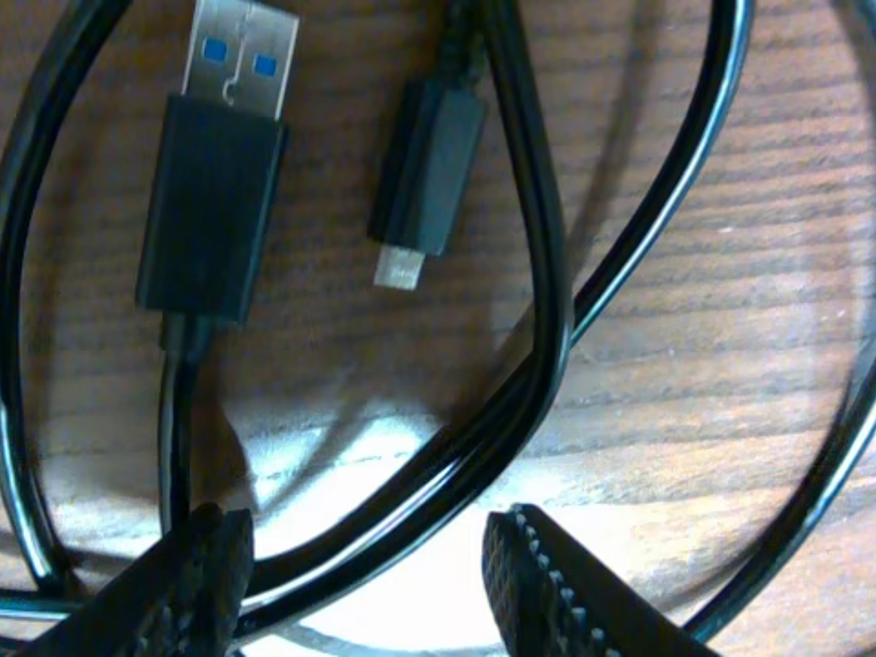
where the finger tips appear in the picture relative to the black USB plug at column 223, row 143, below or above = below
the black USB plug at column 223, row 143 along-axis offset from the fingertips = 0.6 centimetres
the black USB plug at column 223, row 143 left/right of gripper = left
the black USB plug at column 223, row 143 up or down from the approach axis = up
